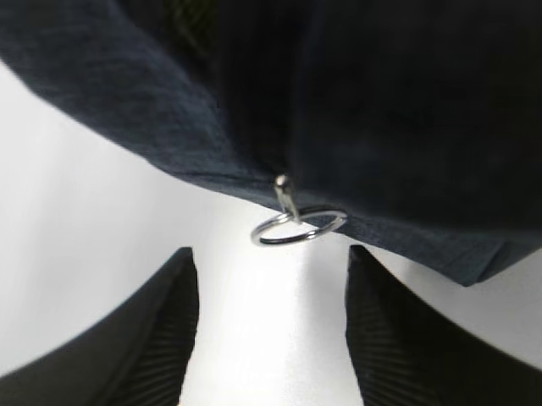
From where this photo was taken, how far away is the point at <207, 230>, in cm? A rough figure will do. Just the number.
21
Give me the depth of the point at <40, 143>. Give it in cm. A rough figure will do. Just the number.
25
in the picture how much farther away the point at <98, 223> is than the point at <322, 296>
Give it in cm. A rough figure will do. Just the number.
5
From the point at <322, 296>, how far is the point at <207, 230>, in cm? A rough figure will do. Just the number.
7
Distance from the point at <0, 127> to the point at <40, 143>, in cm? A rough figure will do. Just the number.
4
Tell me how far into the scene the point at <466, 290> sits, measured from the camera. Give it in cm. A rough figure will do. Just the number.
16
